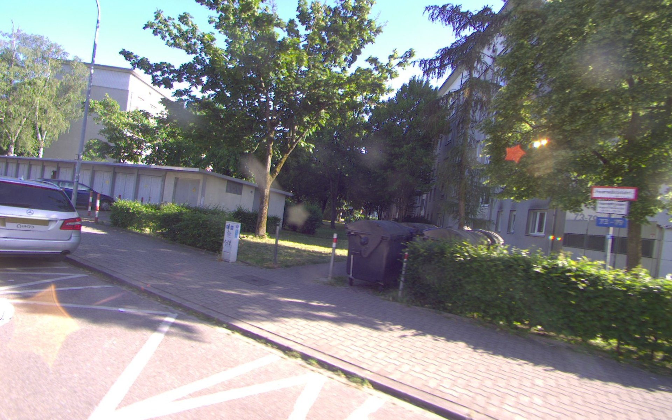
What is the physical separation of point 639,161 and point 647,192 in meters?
0.99

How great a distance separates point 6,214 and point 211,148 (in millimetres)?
9745

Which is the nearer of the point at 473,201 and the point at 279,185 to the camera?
the point at 473,201

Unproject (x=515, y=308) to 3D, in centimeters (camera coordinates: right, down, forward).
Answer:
(283, 136, 549)

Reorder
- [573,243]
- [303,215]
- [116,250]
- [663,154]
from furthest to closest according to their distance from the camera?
[303,215] > [573,243] > [116,250] > [663,154]

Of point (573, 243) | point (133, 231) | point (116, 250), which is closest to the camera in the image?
point (116, 250)

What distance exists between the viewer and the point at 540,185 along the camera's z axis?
28.0 feet

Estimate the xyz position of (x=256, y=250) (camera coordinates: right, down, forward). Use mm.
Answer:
(-2473, 902, 10574)

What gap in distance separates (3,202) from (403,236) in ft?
22.1

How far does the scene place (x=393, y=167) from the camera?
30.8 m

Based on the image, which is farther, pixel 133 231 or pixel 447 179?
pixel 447 179

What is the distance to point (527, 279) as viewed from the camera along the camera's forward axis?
213 inches

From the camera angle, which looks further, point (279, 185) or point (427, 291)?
point (279, 185)

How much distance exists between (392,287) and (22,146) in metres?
48.6

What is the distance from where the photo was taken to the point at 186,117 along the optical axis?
44.8ft

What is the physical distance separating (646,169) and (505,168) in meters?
3.60

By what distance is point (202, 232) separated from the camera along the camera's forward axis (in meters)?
9.62

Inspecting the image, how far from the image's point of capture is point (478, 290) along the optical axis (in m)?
5.79

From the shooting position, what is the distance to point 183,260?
807 centimetres

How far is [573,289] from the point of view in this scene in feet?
16.5

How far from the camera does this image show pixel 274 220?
1903 centimetres

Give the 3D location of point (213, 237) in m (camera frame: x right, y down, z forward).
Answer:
(-3.36, 0.48, 9.39)

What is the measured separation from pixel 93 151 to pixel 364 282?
3589 cm
